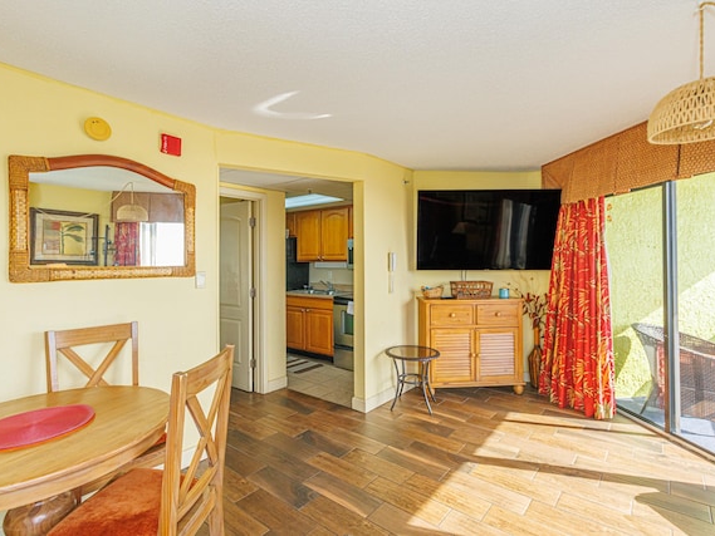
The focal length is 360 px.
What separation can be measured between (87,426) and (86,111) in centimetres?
170

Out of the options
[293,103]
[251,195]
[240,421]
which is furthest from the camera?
[251,195]

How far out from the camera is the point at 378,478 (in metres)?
2.28

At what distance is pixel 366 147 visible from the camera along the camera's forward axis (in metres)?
3.14

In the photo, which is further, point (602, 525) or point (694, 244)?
point (694, 244)

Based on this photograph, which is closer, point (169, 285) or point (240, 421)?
point (169, 285)

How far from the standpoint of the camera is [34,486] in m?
1.10

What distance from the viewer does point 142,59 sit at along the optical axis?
1.77 m

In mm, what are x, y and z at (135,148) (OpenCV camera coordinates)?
(-1354, -728, 2267)

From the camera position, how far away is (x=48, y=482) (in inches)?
44.2

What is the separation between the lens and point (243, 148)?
2.75 meters

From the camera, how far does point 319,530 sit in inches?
72.8

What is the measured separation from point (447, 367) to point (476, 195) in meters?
1.74

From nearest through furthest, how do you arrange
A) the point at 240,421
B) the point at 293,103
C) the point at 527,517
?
1. the point at 527,517
2. the point at 293,103
3. the point at 240,421

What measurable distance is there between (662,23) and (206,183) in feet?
8.57

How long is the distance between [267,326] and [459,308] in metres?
1.99

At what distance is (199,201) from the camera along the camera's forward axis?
8.41 feet

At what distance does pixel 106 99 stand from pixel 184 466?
235 centimetres

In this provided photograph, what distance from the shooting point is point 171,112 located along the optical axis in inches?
93.6

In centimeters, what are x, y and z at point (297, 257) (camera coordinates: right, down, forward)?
(-96, -16, 585)

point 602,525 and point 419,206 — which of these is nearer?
point 602,525

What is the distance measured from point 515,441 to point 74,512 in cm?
261

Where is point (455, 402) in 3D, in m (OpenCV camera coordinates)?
(0.94, 1.29, 3.46)
